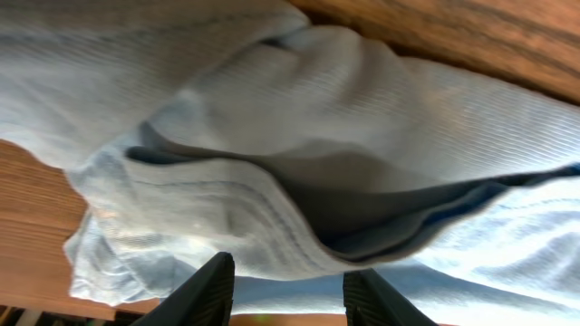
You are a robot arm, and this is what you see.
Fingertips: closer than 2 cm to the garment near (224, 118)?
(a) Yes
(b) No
(b)
